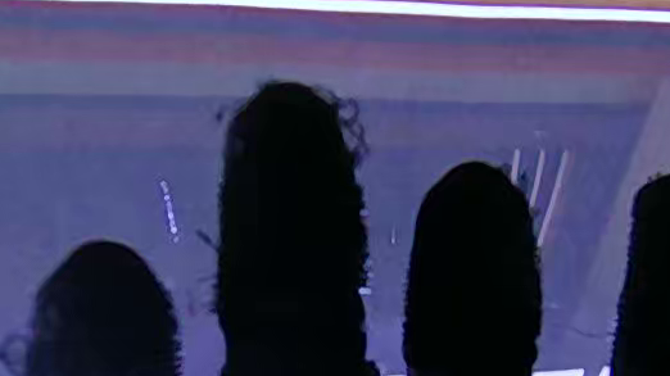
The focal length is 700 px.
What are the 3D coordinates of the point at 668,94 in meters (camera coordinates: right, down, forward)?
(0.144, -0.040, 0.306)

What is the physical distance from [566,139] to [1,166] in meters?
0.233

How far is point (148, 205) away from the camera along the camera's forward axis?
11.91 inches

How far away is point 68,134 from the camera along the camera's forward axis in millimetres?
281

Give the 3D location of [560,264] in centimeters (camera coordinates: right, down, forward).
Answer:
(11.6, 4.0, 35.3)

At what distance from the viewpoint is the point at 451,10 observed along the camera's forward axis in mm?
272

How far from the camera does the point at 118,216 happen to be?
0.304m

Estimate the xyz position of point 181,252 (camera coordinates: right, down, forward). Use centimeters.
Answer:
(-6.8, 3.0, 31.7)

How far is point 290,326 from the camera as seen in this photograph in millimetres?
93

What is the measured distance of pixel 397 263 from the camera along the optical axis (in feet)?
1.098

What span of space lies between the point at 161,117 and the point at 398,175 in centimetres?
10.0

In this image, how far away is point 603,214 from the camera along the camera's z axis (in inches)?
13.34

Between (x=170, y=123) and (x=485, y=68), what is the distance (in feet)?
0.412

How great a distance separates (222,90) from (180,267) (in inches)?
3.48

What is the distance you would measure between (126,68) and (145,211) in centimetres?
6.3

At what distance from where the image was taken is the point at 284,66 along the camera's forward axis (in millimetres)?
276

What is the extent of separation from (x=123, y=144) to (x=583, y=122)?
0.628ft

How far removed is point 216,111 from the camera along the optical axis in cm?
28.4
